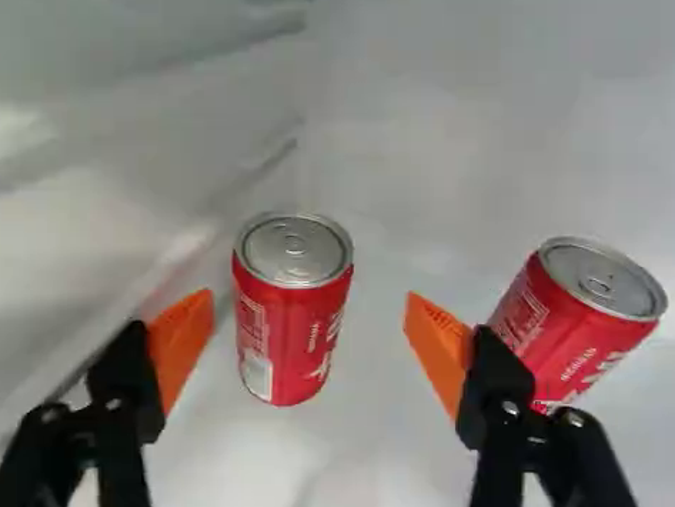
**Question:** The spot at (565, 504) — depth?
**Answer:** 108 mm

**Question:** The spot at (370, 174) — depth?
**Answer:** 319 mm

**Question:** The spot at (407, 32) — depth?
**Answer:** 252 mm

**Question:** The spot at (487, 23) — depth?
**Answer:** 239 mm

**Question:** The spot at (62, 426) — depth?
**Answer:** 104 mm

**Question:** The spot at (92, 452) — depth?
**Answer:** 103 mm

